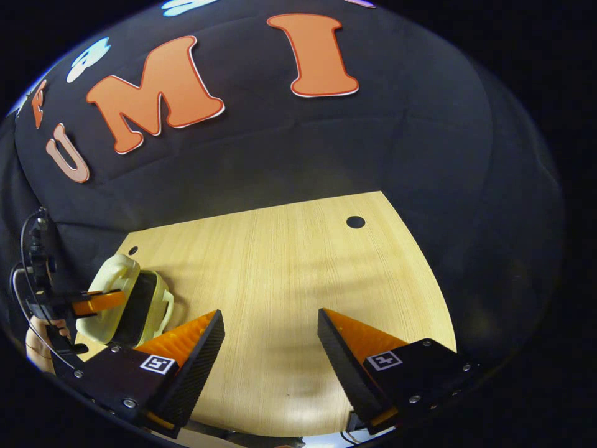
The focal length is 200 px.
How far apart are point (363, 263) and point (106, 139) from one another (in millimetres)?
825

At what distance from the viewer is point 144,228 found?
2.253 ft

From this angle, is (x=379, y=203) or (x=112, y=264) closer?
(x=112, y=264)

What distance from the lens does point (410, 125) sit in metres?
0.436

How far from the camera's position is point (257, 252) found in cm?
53.9

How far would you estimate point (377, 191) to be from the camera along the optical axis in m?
0.648

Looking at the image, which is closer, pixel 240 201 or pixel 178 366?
pixel 178 366

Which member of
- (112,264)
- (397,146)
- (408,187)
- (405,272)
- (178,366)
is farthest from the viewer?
(408,187)

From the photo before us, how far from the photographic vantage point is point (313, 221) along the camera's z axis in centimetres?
60.4

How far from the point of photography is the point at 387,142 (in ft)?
1.604

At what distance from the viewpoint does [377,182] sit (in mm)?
614

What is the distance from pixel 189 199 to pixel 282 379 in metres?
0.641

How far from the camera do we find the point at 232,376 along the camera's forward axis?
0.270 meters

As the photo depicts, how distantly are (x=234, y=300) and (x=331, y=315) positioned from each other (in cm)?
35.9

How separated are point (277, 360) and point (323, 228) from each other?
1.322ft

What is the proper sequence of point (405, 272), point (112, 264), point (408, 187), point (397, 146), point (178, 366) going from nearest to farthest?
point (178, 366), point (112, 264), point (405, 272), point (397, 146), point (408, 187)

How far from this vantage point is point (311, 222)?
600 mm

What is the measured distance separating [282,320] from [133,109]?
0.688 metres

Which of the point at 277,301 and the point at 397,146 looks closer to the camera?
the point at 277,301

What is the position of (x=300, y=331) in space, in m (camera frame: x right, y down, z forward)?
(0.013, 0.242, 0.351)

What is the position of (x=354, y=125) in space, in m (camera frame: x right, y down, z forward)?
(0.154, -0.285, 0.448)

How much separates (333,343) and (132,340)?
1.509ft

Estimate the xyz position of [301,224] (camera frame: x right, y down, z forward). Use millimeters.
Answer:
(9, 1, 600)
